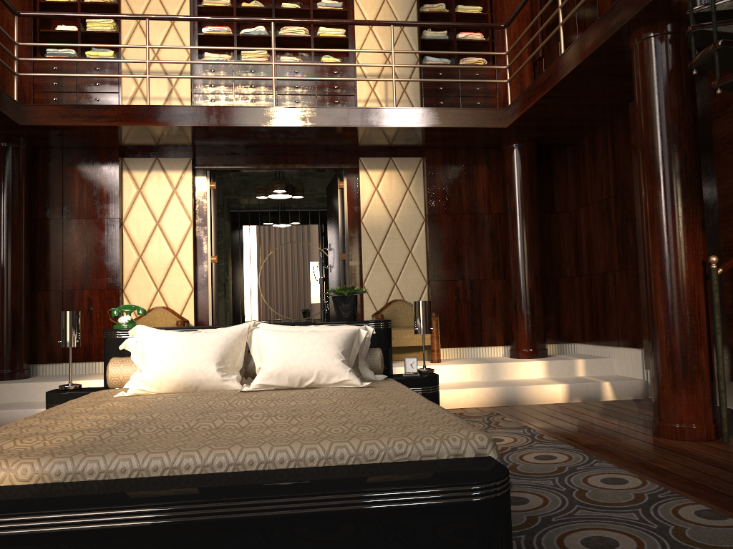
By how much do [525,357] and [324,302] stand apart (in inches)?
114

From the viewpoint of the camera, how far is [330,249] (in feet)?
21.4

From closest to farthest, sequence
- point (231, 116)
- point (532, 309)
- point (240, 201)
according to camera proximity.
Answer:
point (231, 116), point (532, 309), point (240, 201)

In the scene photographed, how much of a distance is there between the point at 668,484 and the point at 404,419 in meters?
1.27

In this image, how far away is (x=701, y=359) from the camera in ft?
10.7

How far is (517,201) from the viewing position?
5513mm

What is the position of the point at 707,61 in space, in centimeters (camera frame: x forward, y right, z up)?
(292, 157, 98)

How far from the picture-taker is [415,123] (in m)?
5.15

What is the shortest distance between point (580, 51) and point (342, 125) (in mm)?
1918

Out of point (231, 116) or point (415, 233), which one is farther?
point (415, 233)

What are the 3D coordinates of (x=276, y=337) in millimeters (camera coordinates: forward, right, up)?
(2783, -394, -278)

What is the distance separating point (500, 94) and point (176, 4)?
3.10m

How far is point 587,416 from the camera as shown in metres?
4.07

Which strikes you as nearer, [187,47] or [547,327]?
[187,47]

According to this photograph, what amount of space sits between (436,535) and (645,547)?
0.83 m

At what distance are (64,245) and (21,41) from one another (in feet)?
6.16

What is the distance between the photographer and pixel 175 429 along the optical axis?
178cm

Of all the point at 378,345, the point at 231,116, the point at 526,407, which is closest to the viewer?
the point at 378,345

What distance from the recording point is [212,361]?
2.67 m

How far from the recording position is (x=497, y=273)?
582 centimetres

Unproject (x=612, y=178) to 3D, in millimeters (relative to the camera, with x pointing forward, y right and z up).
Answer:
(5139, 1991, 779)

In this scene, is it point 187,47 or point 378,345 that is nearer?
point 378,345

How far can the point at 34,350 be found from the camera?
208 inches
